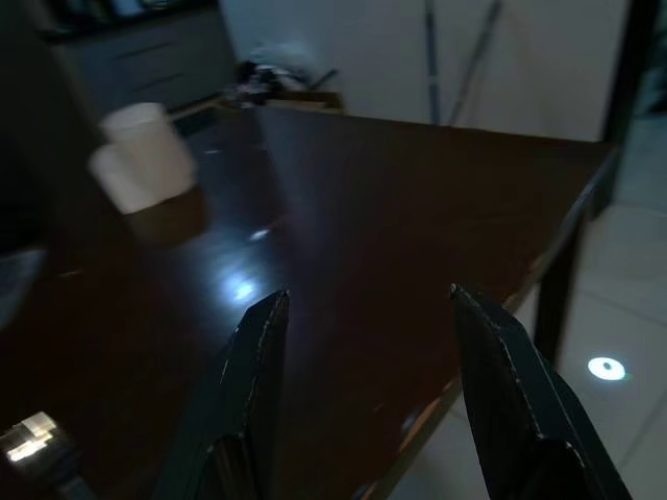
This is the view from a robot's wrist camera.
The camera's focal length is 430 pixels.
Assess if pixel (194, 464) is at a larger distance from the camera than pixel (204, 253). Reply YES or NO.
NO
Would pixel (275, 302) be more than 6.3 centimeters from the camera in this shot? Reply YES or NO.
YES
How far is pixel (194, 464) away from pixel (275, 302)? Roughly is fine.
5 centimeters
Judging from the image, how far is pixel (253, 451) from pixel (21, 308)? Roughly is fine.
53 centimeters
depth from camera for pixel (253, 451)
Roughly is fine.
7 centimeters
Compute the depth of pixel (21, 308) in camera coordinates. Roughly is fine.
48 centimeters
